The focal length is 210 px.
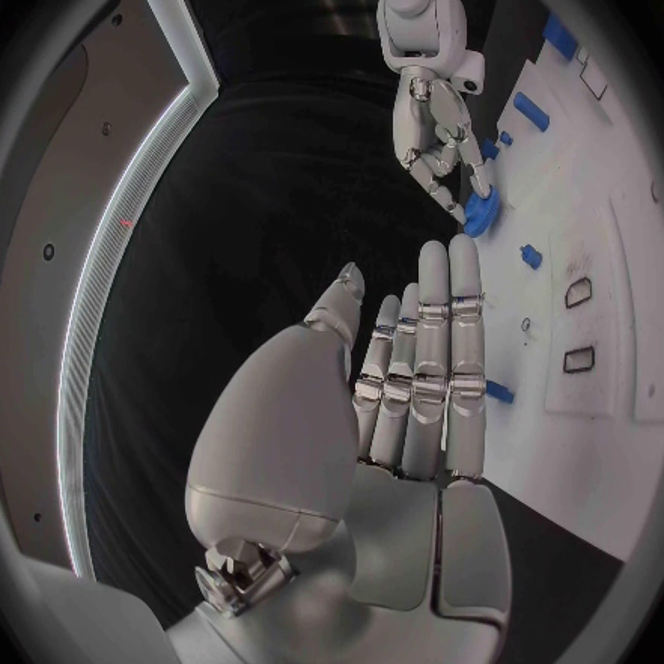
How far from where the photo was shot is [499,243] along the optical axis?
195 mm

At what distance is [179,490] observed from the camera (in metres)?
0.54

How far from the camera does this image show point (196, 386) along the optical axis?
23.75 inches

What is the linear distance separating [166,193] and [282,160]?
698mm

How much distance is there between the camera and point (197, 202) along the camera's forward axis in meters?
0.76

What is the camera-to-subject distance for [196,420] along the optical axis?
1.910 ft

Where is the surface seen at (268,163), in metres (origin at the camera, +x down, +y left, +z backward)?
(-0.582, 0.267, -0.751)

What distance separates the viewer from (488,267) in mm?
215

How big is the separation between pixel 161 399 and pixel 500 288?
3.160 feet

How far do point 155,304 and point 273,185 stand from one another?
0.64 metres

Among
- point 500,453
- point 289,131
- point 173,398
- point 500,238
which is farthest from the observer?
point 289,131

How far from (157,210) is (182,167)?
0.24 meters

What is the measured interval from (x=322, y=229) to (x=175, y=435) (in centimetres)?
79.5

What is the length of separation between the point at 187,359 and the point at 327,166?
0.79 metres

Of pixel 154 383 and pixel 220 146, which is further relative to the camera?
pixel 220 146

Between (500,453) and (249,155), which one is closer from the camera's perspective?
(500,453)

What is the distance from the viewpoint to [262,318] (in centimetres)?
63.3

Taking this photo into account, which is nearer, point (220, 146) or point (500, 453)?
point (500, 453)

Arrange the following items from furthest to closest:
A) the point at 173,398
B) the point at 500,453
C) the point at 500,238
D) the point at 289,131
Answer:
the point at 289,131 > the point at 173,398 > the point at 500,238 > the point at 500,453

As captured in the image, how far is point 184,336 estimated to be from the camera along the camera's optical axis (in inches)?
25.18

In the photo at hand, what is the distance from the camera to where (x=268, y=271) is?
65.9 cm

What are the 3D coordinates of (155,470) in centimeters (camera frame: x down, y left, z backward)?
(42.9, 69.6, -55.3)

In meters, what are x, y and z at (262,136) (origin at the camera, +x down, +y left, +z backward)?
(-0.759, 0.327, -0.793)
